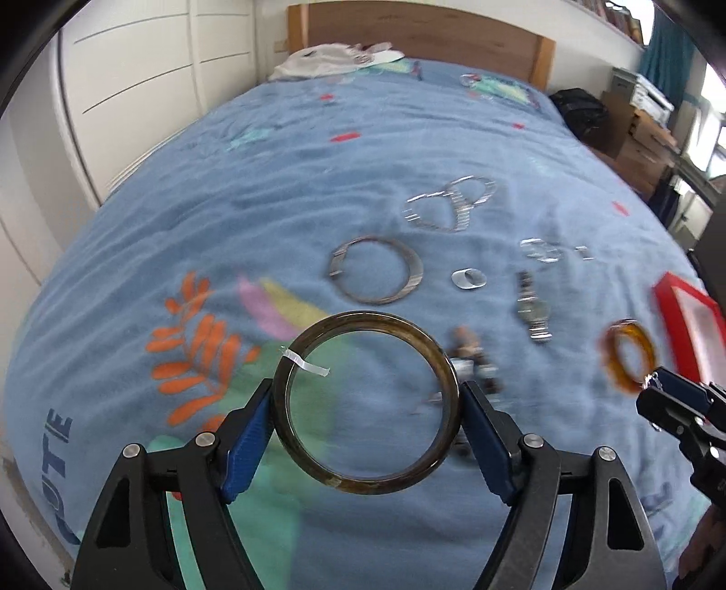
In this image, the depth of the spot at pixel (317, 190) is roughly 27.8 centimeters.
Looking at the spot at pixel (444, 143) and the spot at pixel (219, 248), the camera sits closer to the spot at pixel (219, 248).
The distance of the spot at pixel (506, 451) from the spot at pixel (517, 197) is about 33.1 centimeters.
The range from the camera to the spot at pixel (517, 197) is 29.9 centimeters.
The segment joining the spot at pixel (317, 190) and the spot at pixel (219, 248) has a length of 12.0 centimeters.
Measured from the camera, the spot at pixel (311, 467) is 8.8 centimeters away.
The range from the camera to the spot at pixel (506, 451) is 6.7 centimeters.
